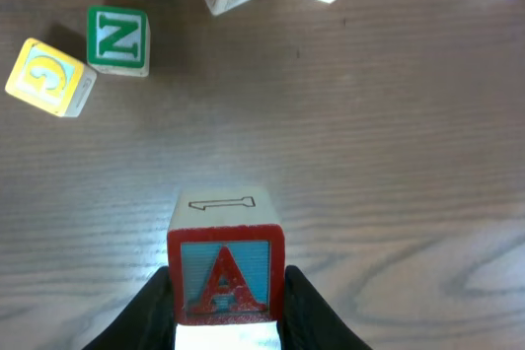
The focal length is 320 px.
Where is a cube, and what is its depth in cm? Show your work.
Pixel: (118, 33)
Edges: (88, 41), (149, 41)
Size in the image = 149 - 88 = 61 px
True size ≈ 3.0 cm
Distance = focal length × true size / size in the image = 320 × 3.0 / 61 = 15.7 cm
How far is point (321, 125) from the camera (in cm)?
21.9
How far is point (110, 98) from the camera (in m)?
0.20
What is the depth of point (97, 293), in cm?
21.5
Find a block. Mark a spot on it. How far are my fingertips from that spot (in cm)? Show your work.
Where the fingertips would meet: at (218, 286), depth ≈ 9.5 cm
Block: at (224, 237), depth ≈ 7.9 cm
Forward = object depth - fingertip depth = 7.9 - 9.5 = -1.6 cm
Right of the fingertips ≈ 0.2 cm
Down from the fingertips ≈ -1.8 cm
Distance = √(forward² + right² + down²) = √((-1.6)² + 0.2² + (-1.8)²) = 2.4 cm
